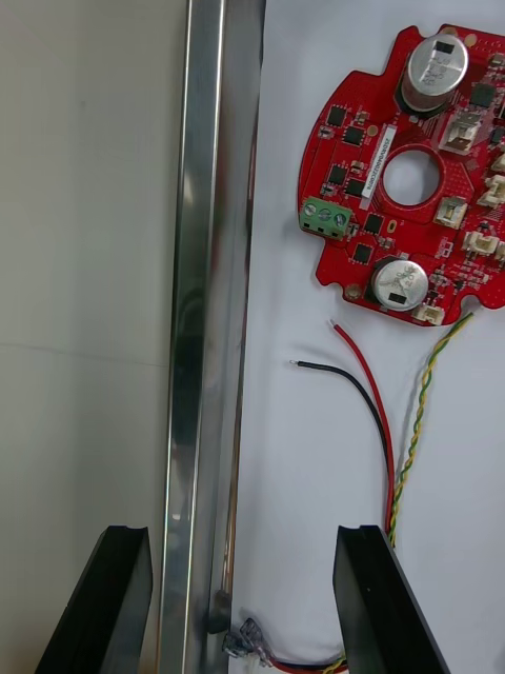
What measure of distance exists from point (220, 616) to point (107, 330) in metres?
0.134

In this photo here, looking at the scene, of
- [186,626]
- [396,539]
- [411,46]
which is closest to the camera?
[411,46]

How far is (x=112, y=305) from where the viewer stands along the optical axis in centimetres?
15.7

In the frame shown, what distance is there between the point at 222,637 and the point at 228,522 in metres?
0.061

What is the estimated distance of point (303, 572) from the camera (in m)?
0.179

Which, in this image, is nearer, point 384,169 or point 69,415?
point 384,169

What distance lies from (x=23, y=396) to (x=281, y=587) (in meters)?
0.137

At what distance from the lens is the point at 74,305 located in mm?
158

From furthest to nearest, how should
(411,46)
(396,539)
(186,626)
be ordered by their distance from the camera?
(396,539)
(186,626)
(411,46)

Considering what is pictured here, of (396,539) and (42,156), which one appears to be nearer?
(42,156)

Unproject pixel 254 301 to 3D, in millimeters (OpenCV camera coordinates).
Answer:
(4, -13, 153)

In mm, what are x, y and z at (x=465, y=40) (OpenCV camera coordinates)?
(68, -91, 126)

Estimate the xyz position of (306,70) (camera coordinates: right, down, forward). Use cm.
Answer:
(2.1, -8.7, 13.5)

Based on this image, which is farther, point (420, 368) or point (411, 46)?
point (420, 368)

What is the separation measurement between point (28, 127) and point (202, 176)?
0.074 meters

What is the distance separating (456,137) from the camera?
130 mm

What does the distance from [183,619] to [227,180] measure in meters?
0.153

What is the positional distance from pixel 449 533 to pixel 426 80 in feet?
0.551

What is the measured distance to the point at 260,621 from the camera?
0.187 m

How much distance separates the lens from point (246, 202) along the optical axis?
13.9 centimetres

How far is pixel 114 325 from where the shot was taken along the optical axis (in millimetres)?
159

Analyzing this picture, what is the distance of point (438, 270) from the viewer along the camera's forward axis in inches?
5.44

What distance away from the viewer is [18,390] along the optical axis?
167 mm
